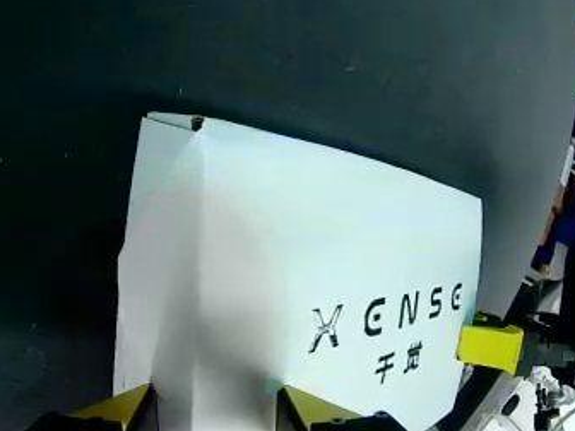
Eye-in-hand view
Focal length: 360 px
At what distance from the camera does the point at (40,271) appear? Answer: 4.2in
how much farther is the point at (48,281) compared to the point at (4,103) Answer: 1.1in
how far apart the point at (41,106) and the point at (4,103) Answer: 0.5in
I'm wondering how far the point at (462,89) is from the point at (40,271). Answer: 10.5in
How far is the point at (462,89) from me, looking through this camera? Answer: 8.8in
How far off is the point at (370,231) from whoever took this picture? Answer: 5.1in
